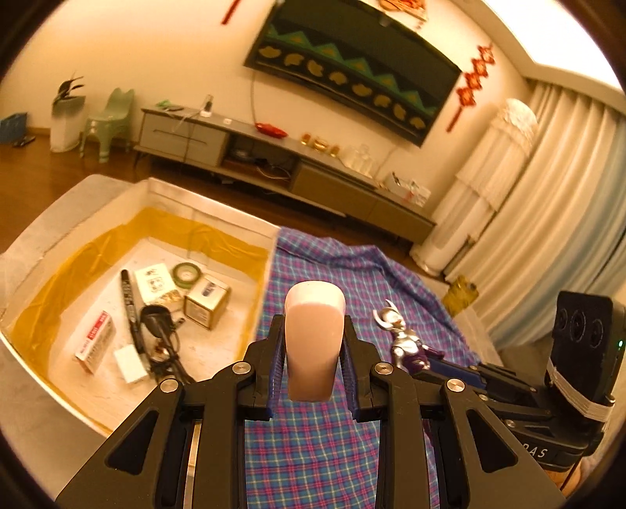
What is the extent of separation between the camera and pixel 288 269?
0.455 m

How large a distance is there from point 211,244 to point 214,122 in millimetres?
1217

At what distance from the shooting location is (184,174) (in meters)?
1.451

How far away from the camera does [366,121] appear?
1.514 meters

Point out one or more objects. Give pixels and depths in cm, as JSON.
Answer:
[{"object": "pale pinkish stapler", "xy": [313, 345], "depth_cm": 9.7}]

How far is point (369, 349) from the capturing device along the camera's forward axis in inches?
3.59

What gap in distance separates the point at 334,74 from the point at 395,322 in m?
1.627

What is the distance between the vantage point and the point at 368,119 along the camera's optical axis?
1505mm

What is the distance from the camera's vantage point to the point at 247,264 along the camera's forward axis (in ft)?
1.151

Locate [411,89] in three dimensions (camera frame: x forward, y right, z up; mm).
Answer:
(1261, 711, 1184)

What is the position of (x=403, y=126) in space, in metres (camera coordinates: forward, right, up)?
(1.450, 0.672, 0.958)

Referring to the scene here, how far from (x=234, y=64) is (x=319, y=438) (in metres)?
1.836

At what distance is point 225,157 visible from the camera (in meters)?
1.384

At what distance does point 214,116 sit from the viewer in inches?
50.80

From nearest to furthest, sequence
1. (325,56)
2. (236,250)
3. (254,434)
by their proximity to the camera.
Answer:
(254,434) < (236,250) < (325,56)

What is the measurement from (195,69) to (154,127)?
508 millimetres

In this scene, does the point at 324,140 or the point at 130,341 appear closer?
the point at 130,341

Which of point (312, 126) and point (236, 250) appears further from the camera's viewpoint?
point (312, 126)
